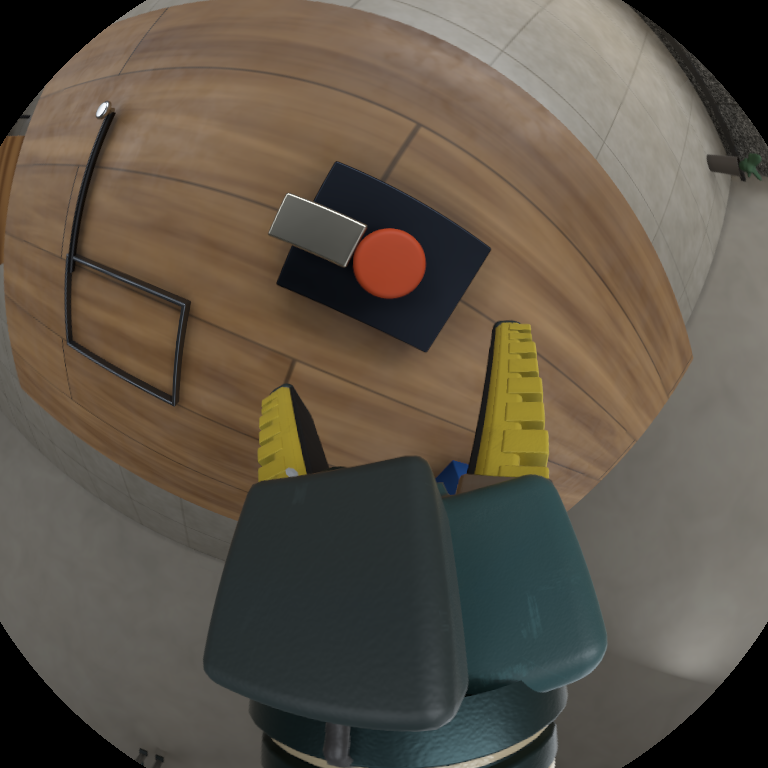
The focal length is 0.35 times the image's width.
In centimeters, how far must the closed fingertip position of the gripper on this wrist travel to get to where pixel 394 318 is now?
7.3

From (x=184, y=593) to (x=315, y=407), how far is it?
118.37 inches

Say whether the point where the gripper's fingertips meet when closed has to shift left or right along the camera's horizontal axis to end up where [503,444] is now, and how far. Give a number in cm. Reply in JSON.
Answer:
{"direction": "right", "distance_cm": 2.7}

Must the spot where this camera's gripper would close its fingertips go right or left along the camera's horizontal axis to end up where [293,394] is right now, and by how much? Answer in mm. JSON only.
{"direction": "left", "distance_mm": 52}

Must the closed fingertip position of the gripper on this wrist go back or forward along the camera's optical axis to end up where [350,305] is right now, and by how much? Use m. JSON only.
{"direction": "forward", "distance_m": 0.050}

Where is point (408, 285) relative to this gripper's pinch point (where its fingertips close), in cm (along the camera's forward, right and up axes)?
(1.5, 1.0, 5.5)

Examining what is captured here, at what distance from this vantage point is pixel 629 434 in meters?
0.375

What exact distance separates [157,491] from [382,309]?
7.665 ft

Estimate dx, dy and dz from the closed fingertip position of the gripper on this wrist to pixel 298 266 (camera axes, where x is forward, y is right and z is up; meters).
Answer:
(0.031, -0.066, 0.078)

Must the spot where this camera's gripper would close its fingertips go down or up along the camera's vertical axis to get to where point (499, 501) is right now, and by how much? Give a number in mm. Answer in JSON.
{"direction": "down", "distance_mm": 27}

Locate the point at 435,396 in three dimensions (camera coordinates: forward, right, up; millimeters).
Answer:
(283, 54, -13)

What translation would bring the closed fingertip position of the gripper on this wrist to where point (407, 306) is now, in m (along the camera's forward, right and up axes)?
(0.054, 0.012, 0.053)

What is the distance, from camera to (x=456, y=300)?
0.196 m

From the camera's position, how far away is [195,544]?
6.306 ft

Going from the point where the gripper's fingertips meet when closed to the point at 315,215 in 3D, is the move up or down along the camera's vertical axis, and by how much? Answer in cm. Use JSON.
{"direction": "up", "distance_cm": 9.4}

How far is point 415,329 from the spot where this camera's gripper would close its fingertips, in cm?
7.6

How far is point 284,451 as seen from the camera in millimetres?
96

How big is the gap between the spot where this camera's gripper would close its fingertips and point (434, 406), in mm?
158

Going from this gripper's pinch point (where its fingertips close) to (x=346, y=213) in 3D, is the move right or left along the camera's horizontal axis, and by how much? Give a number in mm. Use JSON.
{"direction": "left", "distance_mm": 31}

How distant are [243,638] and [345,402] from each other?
0.854 ft
